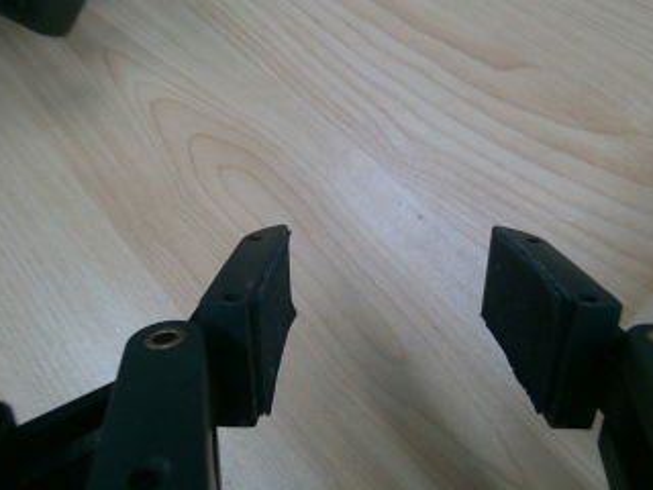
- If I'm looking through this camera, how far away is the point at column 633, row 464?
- The depth of the point at column 633, row 464 is 0.061 m.
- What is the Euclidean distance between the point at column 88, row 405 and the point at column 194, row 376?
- Taking depth into account, the point at column 88, row 405 and the point at column 194, row 376 are 0.020 m apart.
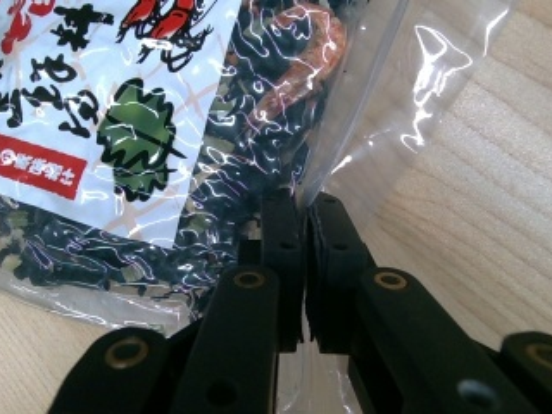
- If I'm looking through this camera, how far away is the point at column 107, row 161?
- The depth of the point at column 107, row 161 is 0.112 m.
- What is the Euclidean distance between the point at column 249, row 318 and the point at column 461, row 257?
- Taking depth into account, the point at column 249, row 318 and the point at column 461, row 257 are 0.074 m apart.
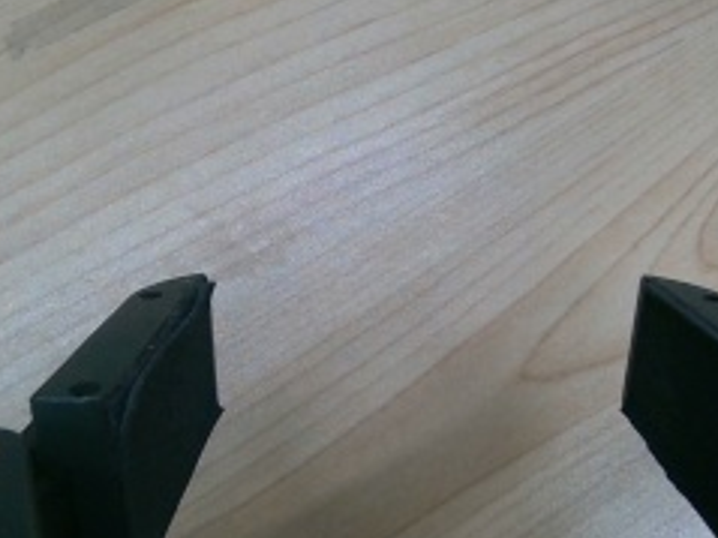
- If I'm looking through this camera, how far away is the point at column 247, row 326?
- The depth of the point at column 247, row 326 is 0.127 m.
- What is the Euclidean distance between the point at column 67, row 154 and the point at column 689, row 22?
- Taking depth into account, the point at column 67, row 154 and the point at column 689, row 22 are 0.145 m apart.
